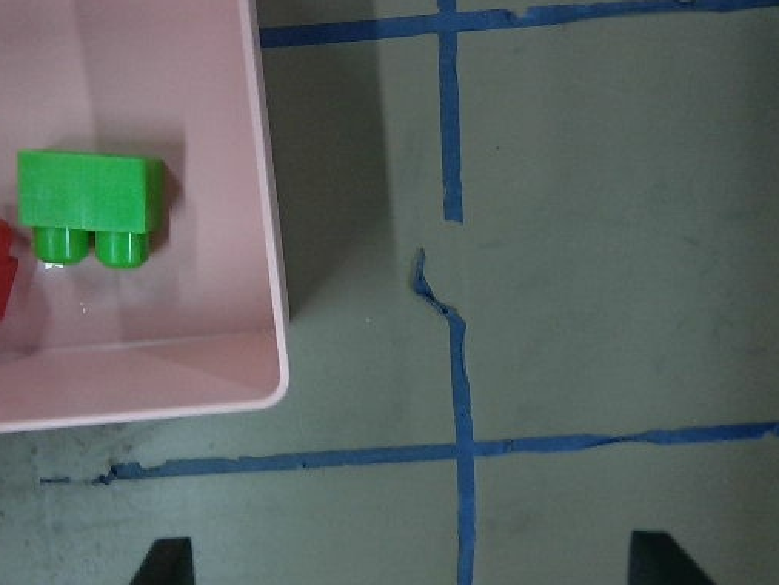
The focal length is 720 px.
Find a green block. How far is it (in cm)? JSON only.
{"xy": [76, 196], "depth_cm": 35.6}
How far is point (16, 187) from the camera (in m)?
0.390
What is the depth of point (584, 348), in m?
0.406
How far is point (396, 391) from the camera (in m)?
0.411
